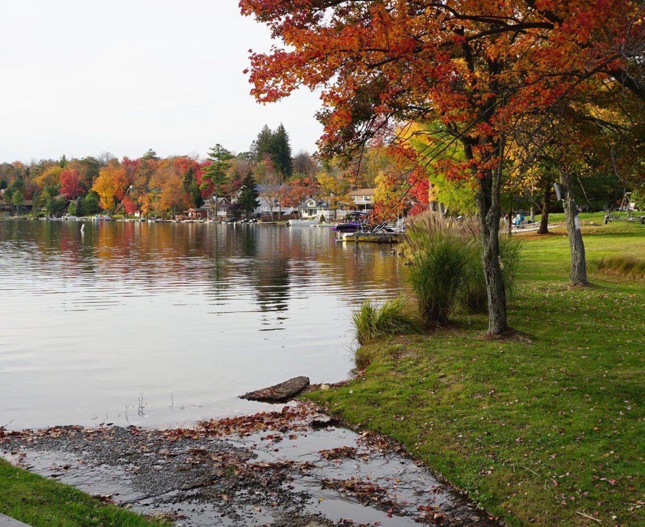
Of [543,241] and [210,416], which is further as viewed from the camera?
[543,241]

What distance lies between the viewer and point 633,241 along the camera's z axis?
33671 mm

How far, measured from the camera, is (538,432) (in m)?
8.36

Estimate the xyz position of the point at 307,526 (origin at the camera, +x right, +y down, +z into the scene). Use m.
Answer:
(-0.17, 2.79, 6.58)

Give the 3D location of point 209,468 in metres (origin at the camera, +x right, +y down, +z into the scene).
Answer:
(-1.46, 2.65, 7.96)

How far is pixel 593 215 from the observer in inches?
2382

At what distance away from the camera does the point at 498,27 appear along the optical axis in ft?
36.4

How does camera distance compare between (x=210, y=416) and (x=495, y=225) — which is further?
(x=495, y=225)

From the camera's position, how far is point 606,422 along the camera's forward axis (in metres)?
8.37

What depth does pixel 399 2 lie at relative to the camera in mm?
9664

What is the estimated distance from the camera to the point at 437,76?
9697mm

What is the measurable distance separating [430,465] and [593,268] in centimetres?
1903

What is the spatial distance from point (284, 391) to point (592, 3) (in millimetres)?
8178

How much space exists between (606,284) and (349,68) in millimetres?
14364

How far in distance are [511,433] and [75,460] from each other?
5.88 metres

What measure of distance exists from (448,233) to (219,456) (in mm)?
10205

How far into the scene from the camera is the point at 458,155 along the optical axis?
37015 mm

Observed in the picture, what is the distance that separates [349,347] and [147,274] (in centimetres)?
2108

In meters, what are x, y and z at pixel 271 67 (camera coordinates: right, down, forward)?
(-0.80, -3.05, 9.50)

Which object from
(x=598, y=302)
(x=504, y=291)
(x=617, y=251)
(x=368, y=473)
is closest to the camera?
(x=368, y=473)

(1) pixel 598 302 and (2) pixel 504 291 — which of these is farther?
(1) pixel 598 302

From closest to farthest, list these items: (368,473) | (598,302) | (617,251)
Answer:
(368,473)
(598,302)
(617,251)

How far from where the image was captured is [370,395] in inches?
430
